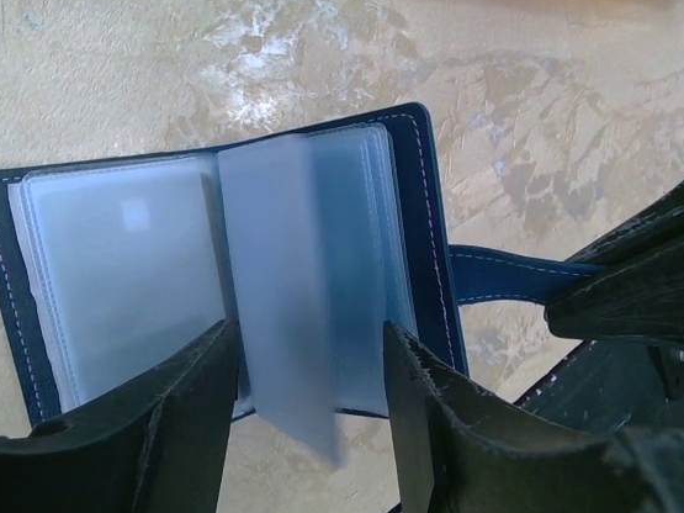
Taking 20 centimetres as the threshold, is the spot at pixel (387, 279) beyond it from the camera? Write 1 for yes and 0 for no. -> 0
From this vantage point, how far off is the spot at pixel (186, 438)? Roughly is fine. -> 9 centimetres.
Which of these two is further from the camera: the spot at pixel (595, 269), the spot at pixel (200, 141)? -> The spot at pixel (200, 141).
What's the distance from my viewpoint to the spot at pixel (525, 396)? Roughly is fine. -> 27 centimetres.
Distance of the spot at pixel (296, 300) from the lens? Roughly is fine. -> 15 centimetres.
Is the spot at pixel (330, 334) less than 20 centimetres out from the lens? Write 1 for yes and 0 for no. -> 1
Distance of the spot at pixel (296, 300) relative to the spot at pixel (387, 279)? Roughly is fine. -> 3 centimetres.
